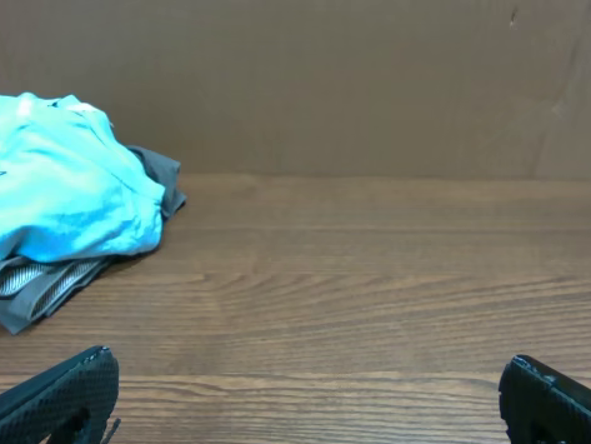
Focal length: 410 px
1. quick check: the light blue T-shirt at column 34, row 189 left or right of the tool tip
Left, judging by the image.
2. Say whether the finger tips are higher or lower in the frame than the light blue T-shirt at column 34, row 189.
The finger tips are lower in the frame.
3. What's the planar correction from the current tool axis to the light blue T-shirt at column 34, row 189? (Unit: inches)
It's 8.8 in to the left and 1.7 in down in the gripper's frame.
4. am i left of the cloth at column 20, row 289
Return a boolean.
False
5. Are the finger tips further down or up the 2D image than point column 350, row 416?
The finger tips are further up in the 2D image.
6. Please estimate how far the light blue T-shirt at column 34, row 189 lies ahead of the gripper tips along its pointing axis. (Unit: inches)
Roughly 9.2 in ahead of the tips.
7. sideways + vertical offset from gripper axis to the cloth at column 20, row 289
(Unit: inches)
The sideways and vertical offset from the gripper's axis to the cloth at column 20, row 289 is 9.0 in to the left and 4.4 in down.
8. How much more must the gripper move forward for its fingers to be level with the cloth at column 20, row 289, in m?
About 0.190 m.
